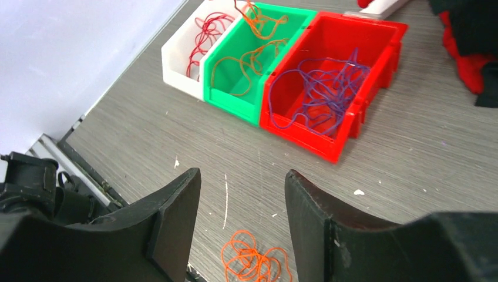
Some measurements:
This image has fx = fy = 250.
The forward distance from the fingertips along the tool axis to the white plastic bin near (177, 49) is 14.1 inches.
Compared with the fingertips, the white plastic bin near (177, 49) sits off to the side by 4.9 inches to the left.
